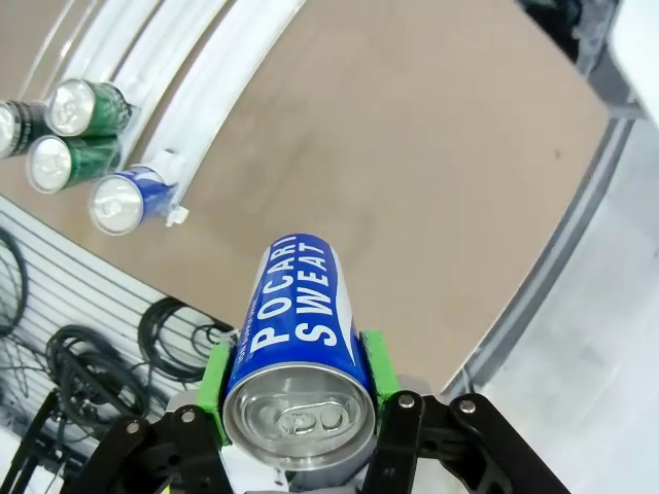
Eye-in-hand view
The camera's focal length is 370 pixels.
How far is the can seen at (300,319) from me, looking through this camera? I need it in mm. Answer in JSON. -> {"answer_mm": 124}
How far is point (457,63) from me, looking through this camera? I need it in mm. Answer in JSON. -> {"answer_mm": 422}
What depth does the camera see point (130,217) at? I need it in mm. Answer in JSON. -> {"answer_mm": 282}
